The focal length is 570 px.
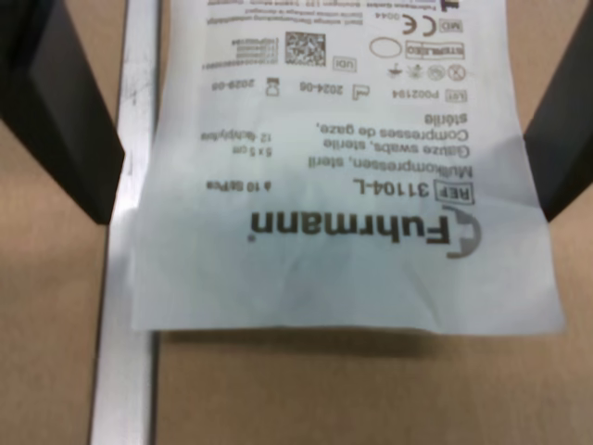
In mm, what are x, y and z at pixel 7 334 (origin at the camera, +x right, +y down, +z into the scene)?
(-57, 22, 114)

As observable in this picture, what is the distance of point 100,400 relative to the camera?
0.361 ft

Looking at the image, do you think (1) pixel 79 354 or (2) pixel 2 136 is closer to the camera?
(1) pixel 79 354

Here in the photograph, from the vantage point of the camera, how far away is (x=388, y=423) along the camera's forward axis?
0.112 meters

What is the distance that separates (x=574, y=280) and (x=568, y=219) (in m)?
0.015

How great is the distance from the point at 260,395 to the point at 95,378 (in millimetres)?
32

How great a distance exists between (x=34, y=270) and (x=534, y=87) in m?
0.129

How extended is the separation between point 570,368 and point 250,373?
6.6cm

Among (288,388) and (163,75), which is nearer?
(288,388)

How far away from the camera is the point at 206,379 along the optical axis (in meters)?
0.113

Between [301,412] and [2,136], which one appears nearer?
[301,412]

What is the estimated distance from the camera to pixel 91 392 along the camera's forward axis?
0.110 meters

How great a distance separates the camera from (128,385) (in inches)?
4.39

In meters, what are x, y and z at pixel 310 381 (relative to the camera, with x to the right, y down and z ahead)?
(0.002, 0.032, 0.115)

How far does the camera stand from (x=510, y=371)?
0.118m

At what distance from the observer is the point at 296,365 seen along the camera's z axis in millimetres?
116

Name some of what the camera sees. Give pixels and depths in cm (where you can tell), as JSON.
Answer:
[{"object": "brown cardboard sheet", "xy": [352, 388], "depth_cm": 11.5}, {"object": "metal rail", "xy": [126, 351], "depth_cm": 11.4}, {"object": "cotton packet", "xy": [343, 177]}]

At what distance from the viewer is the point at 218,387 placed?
113 mm
